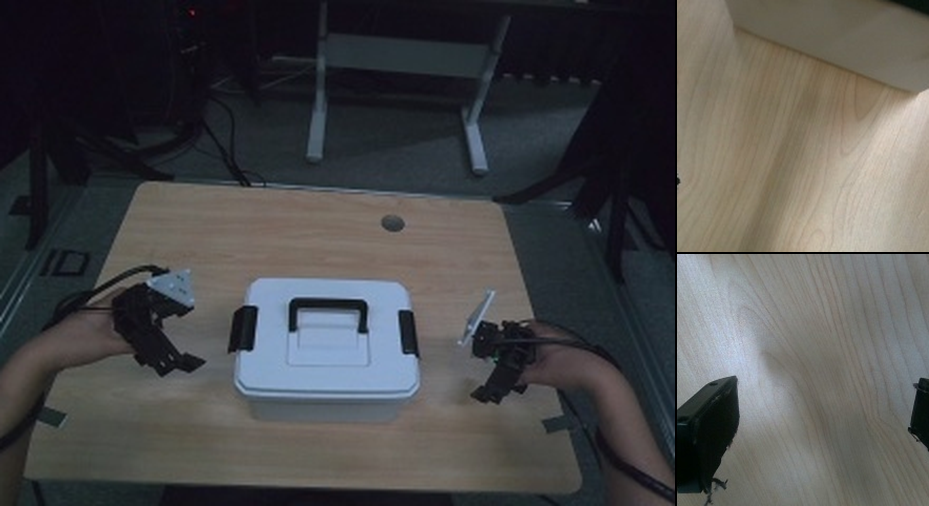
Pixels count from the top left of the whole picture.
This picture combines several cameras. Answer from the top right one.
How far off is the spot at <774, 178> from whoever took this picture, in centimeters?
21.1 centimeters
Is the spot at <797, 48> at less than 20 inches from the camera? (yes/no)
yes
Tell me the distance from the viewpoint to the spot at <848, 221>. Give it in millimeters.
211 millimeters
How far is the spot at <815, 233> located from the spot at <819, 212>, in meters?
0.014 meters
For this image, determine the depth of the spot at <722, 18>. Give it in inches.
8.9 inches
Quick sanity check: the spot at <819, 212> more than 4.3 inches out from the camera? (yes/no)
yes
